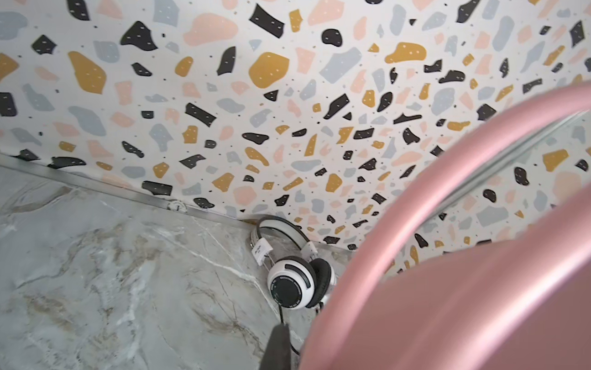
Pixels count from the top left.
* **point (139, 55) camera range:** 0.43 m
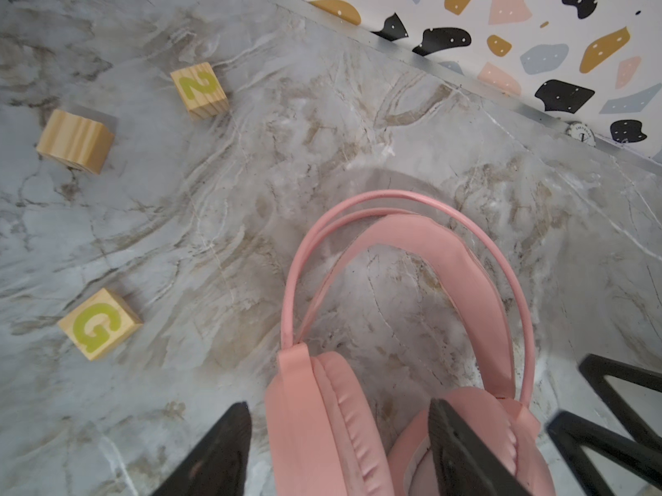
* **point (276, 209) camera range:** 0.22 m
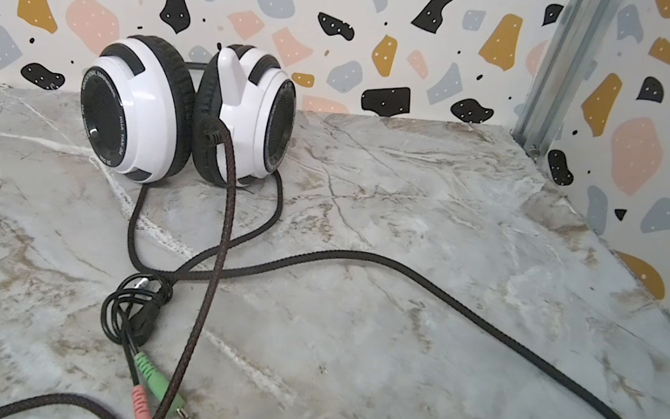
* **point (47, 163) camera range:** 0.32 m
